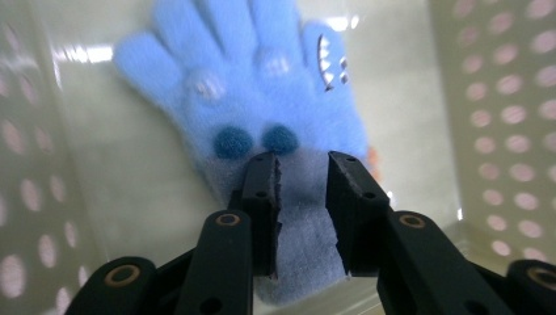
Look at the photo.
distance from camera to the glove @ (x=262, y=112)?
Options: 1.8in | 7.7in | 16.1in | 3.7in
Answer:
3.7in
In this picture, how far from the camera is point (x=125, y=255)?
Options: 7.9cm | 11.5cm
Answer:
11.5cm
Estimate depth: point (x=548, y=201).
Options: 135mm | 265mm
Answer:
135mm
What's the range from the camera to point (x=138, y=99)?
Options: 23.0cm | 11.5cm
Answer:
11.5cm
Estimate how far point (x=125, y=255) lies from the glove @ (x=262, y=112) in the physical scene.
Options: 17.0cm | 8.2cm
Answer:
8.2cm
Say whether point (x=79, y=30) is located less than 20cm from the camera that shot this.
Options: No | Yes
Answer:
Yes
